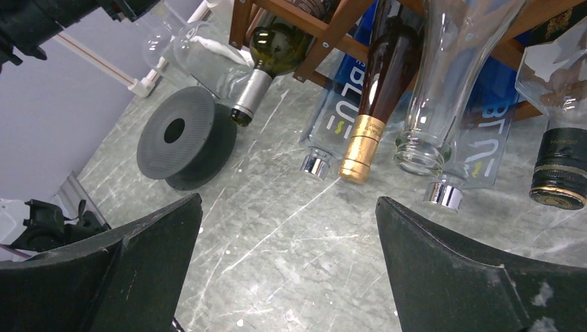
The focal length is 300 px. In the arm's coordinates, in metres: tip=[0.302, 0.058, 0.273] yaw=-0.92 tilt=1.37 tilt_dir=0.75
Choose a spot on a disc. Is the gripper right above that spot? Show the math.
Disc: at (197, 128)
Going straight down, the gripper lands at: (394, 270)
Gap right in the picture ≈ -0.297 m
Gap up in the picture ≈ 0.252 m
Picture right, in the arm's axes = (cos(yaw), sin(yaw)) = (cos(-0.92), sin(-0.92)) = (0.606, -0.796)
Picture up, in the arm's axes = (-sin(yaw), cos(yaw)) = (0.796, 0.606)
Move = gap right × picture right + gap up × picture up = -0.297 × (0.606, -0.796) + 0.252 × (0.796, 0.606) = (0.021, 0.389) m
Target = tip + move = (0.302, 0.058) + (0.021, 0.389) = (0.323, 0.447) m
Distance to move = √(0.021² + 0.389²) = 0.390 m
Lined up (within 0.02 m)? 0.390 ≥ 0.02, so no
